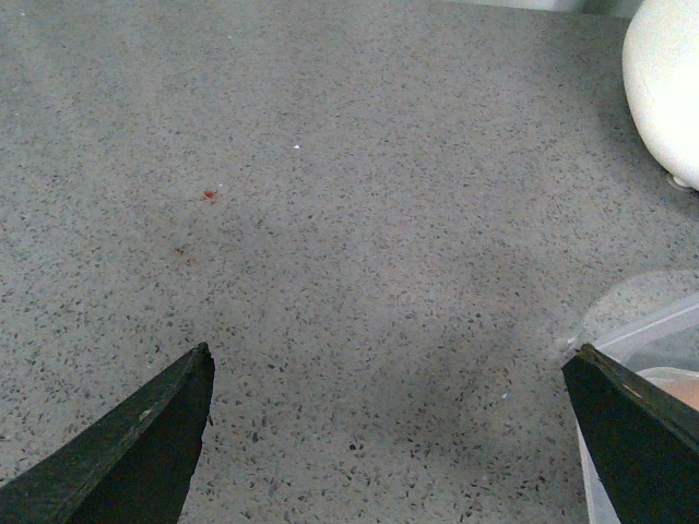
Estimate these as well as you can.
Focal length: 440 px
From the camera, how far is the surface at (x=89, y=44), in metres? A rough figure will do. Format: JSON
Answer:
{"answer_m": 0.39}
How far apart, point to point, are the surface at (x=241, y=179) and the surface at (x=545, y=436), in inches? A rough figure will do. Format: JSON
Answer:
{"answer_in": 9}
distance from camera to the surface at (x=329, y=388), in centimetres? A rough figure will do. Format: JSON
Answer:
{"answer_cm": 20}
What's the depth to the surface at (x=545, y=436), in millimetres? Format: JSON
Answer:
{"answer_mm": 189}
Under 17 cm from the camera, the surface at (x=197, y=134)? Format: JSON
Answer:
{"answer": false}
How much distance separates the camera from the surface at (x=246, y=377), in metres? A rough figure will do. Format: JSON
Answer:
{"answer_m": 0.21}
